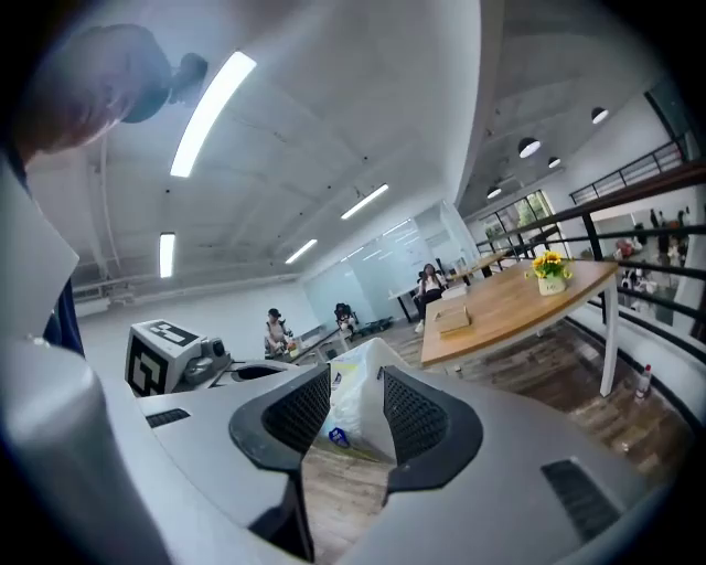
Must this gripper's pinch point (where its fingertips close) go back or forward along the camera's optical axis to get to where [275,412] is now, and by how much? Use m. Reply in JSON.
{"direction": "back", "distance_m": 0.052}

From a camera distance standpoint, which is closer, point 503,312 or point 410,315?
point 503,312

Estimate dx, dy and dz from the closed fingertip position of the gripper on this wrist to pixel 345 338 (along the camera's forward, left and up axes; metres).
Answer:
(4.508, 0.227, -1.478)

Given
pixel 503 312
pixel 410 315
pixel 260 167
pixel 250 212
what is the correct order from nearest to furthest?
pixel 503 312, pixel 260 167, pixel 250 212, pixel 410 315

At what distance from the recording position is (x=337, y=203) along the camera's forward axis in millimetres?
3985

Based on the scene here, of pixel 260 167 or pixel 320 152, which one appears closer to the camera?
pixel 260 167

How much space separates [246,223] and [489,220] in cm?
768.1

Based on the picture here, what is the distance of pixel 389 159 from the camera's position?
3.28 m

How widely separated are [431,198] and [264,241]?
15.242 ft

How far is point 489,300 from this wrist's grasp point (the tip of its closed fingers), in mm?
1028

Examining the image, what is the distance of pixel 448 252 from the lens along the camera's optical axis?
452.0 centimetres

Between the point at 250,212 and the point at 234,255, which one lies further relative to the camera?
the point at 234,255

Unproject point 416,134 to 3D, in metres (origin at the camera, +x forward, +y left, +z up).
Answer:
(2.661, -1.304, 3.150)

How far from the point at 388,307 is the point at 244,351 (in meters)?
3.94

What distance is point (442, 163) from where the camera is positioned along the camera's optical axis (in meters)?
2.67

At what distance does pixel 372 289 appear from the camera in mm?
4600

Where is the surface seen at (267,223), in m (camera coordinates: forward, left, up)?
(3.769, 2.168, 1.533)

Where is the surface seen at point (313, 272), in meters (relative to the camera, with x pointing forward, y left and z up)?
(5.411, 1.330, 0.415)

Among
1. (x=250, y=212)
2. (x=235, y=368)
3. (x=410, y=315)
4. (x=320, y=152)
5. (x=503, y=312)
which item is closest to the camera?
(x=235, y=368)

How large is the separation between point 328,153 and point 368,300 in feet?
12.00

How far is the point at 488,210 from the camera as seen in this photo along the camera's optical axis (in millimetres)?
4639

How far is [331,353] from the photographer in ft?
10.71

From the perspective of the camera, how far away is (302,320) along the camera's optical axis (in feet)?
17.15

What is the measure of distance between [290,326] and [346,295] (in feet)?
6.49

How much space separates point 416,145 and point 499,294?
3.88 metres

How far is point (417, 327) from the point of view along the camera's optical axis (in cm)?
296.8

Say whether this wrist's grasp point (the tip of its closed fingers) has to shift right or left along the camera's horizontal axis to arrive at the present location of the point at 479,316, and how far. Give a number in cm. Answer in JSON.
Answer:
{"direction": "right", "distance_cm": 62.4}
